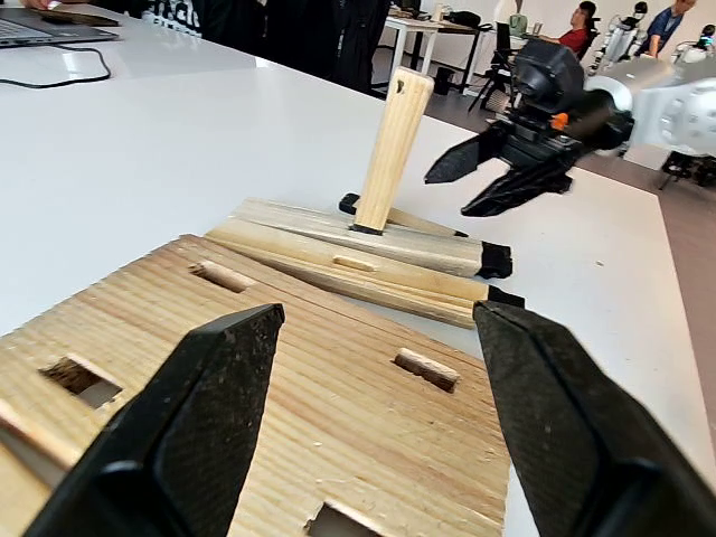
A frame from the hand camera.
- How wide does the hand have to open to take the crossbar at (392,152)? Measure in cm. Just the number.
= 2.7
